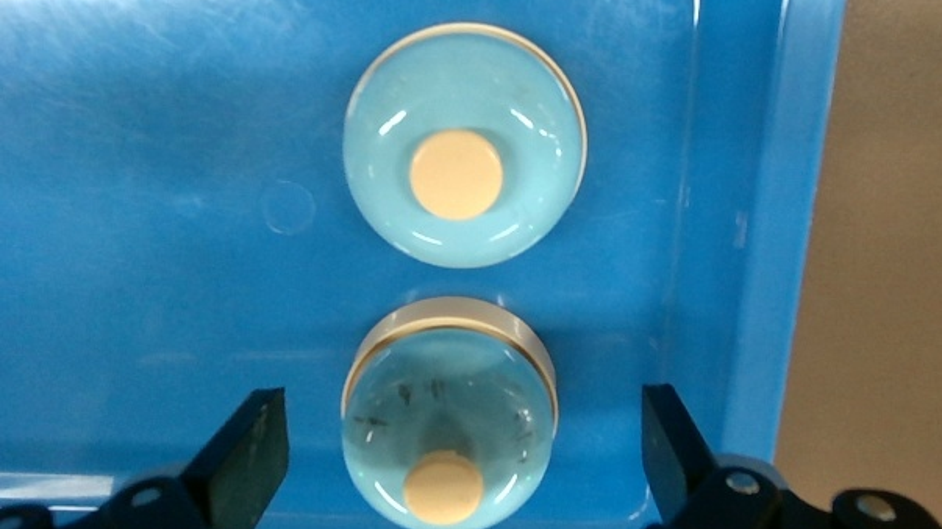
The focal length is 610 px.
depth at the tray seen at (158, 192) - 17.5 cm
lateral correction for the tray seen at (158, 192) - left 8.9 cm
Vertical direction from the tool axis to the tray seen at (158, 192) in wrist view - up
